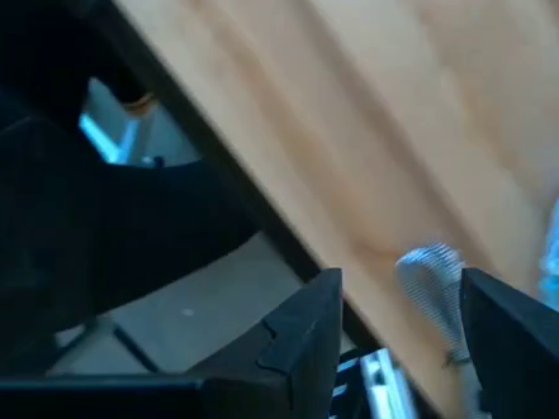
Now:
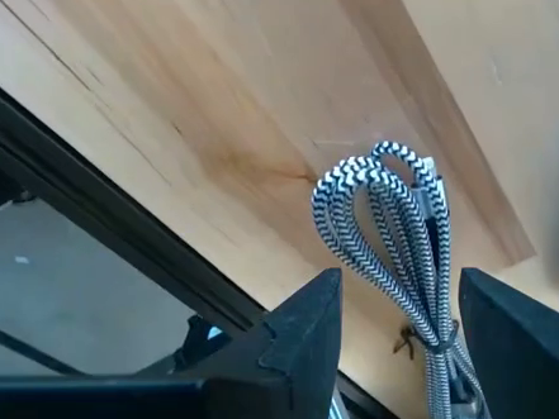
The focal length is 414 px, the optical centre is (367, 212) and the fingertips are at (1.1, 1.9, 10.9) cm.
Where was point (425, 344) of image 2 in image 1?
[458, 360]
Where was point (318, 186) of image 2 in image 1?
[401, 259]
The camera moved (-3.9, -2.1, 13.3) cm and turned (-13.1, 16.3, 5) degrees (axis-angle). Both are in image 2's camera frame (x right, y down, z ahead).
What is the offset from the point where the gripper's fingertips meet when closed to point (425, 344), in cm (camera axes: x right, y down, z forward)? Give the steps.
In image 1: (458, 360)
Lens distortion: small
With the camera's turn undone = (458, 360) rotated by (13.1, -16.3, -5) degrees = (344, 254)
Disparity in y = 254 - 344 = -90 px
Pixels from centre = 254 - 212 = 42 px
Depth = (focal length * move down - pixels from centre * move ahead) / disparity = (414 * (-2.1) - 42 * 13.3) / (-90) = (-869.4 - 558.6) / (-90) = -1428 / (-90) = 15.9 cm
Right of the camera = (x - centre x) * depth / focal length = (425 - 367) * 15.9 / 414 = 2.2 cm
Down from the camera = (y - centre y) * depth / focal length = (344 - 212) * 15.9 / 414 = 5.1 cm
From the fingertips = (right, down, depth) - fingertips = (2.2, 5.1, 15.9) - (1.1, 1.9, 10.9) = (1.1, 3.2, 5.0) cm
Between the fingers? no
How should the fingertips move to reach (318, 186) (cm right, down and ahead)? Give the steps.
In image 1: (401, 259)
Lens distortion: small
With the camera's turn undone = (401, 259) rotated by (13.1, -16.3, -5) degrees = (281, 165)
Disparity in x = 281 - 318 = -37 px
Pixels from centre = 281 - 367 = -86 px
Depth = (focal length * move right - pixels from centre * move ahead) / disparity = (414 * (-3.9) - (-86) * 13.3) / (-37) = (-1614.6 - (-1143.8)) / (-37) = -470.8 / (-37) = 12.7 cm
Right of the camera = (x - centre x) * depth / focal length = (318 - 367) * 12.7 / 414 = -1.5 cm
Down from the camera = (y - centre y) * depth / focal length = (186 - 212) * 12.7 / 414 = -0.8 cm
From the fingertips = (right, down, depth) - fingertips = (-1.5, -0.8, 12.7) - (1.1, 1.9, 10.9) = (-2.6, -2.7, 1.8) cm
Between the fingers? no
